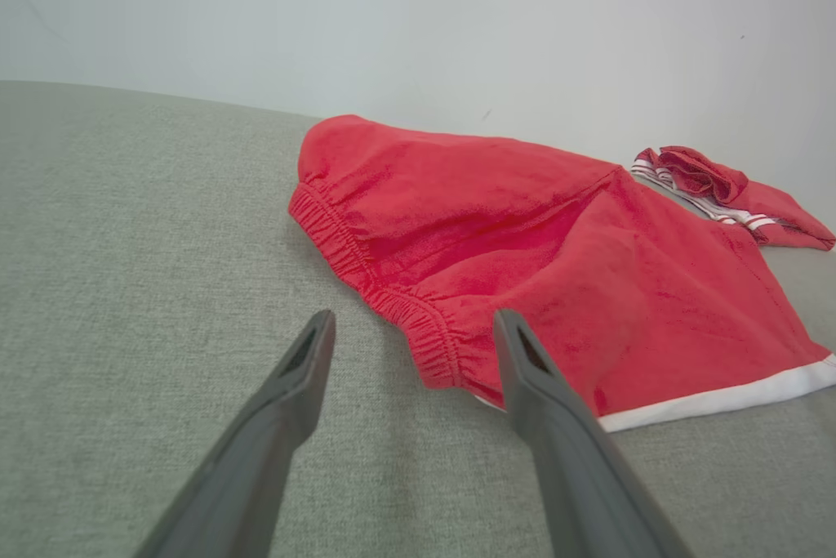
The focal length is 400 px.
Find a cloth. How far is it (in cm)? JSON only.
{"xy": [740, 201], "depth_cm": 37.6}
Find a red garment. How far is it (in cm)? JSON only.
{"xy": [461, 225], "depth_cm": 19.6}
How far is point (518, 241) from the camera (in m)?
0.213
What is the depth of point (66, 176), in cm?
20.8
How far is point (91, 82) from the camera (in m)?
0.464
